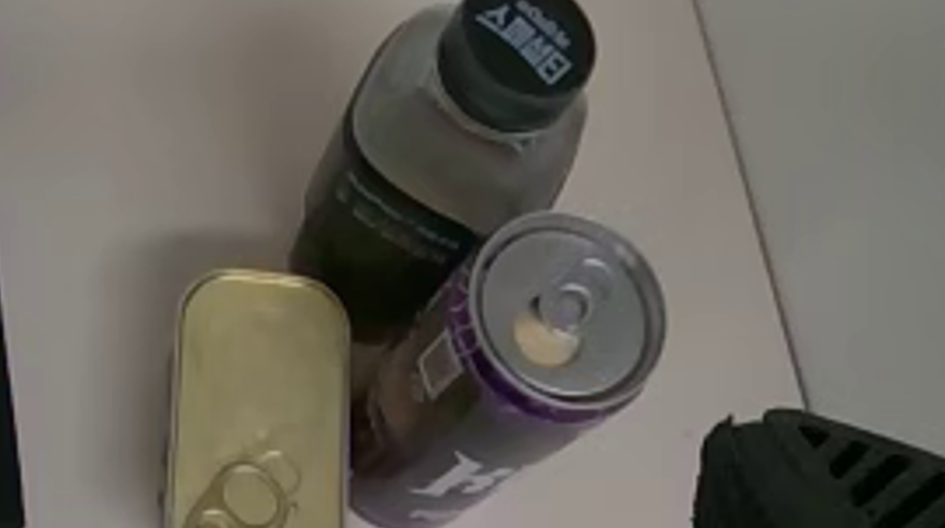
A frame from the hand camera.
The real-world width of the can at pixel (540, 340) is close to 2 inches.
